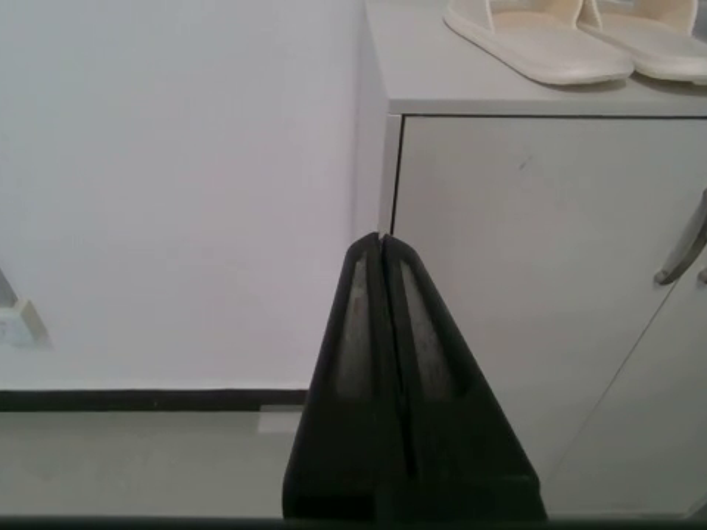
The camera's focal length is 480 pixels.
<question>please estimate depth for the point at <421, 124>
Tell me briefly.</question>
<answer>Roughly 236 millimeters.</answer>
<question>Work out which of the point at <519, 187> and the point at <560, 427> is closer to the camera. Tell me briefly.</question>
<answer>Pretty sure it's the point at <519, 187>.</answer>
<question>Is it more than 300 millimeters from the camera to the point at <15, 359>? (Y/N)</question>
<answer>Y</answer>
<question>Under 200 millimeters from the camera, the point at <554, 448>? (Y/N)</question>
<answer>N</answer>
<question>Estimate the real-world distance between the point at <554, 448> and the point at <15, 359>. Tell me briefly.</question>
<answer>approx 694 millimeters</answer>
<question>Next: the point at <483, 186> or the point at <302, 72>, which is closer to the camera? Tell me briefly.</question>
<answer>The point at <483, 186>.</answer>
